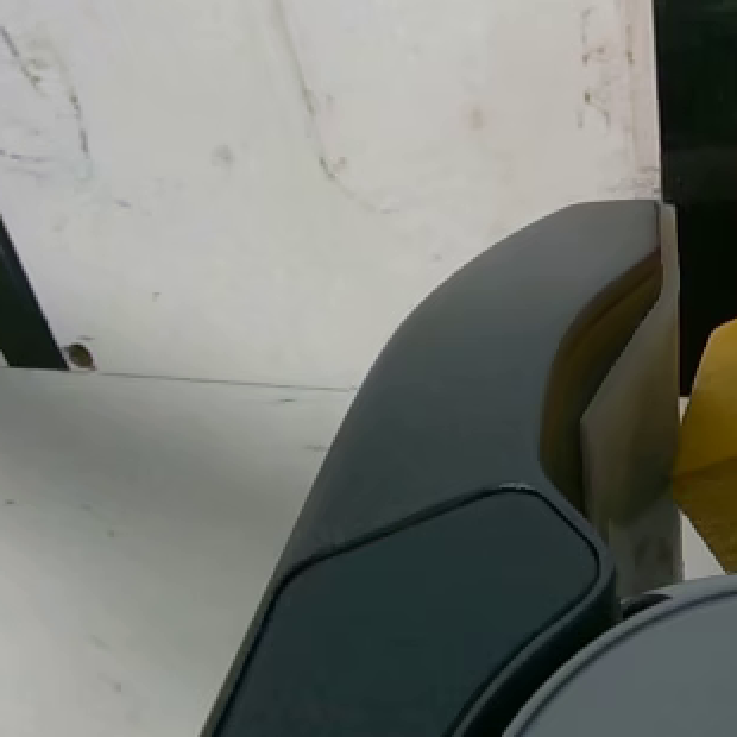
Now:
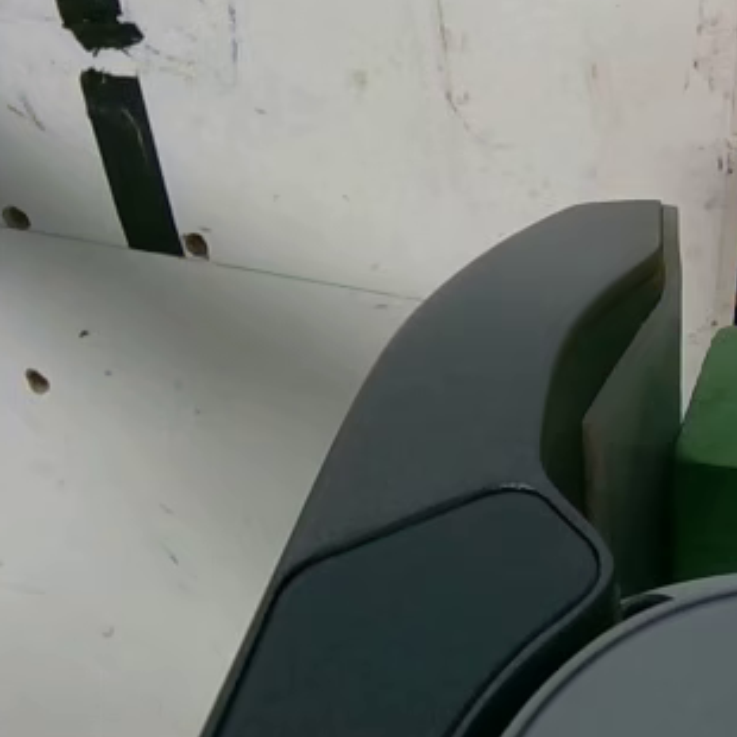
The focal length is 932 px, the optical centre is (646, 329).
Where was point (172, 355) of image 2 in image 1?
[75, 476]
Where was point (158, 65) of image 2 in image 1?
[4, 166]
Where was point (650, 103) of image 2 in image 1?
[543, 147]
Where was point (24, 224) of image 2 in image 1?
out of view
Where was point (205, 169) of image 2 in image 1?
[76, 273]
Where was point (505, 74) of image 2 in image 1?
[380, 134]
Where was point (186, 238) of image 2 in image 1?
[68, 350]
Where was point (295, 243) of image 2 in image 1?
[186, 342]
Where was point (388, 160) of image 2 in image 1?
[270, 241]
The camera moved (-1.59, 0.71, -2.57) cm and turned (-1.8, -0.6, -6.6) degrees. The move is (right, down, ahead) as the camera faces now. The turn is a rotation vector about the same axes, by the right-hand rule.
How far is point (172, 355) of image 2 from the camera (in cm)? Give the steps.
Same point in image 1: (75, 476)
Lens distortion: small
Corrected for the turn = (75, 476) rotated by (1.8, 0.6, 6.6) degrees = (79, 380)
Parallax in x = 79 − 172 = -93 px
Pixels from centre = 79 − 646 = -567 px
Depth = (focal length × move right − pixels from centre × move ahead) ÷ parallax = (932 × (-1.59) − (-567) × (-2.57)) ÷ (-93) = (-1481.88 − 1457.19) ÷ (-93) = -2939.07 ÷ (-93) = 31.6 cm
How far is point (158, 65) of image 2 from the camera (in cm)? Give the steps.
Same point in image 1: (4, 166)
Lens distortion: too large to triangulate
Estimated depth ≈ 25.0 cm
